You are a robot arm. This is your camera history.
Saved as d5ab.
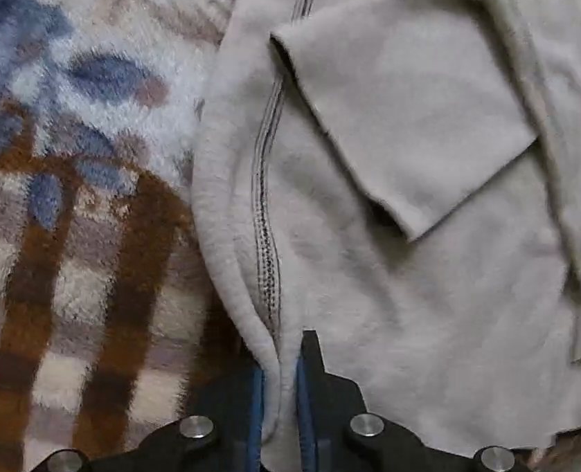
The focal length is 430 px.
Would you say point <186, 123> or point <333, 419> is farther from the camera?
point <186, 123>

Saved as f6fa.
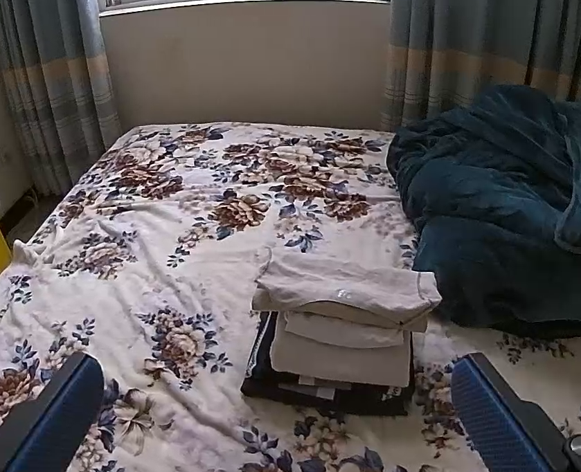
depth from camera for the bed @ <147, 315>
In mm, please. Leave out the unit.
656

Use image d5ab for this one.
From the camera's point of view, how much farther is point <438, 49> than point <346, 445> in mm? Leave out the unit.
79

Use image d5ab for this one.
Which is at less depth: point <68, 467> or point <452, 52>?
point <68, 467>

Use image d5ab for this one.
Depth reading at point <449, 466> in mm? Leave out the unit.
66

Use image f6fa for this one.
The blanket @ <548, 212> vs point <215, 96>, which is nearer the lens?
blanket @ <548, 212>

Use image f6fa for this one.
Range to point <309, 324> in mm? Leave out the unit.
548

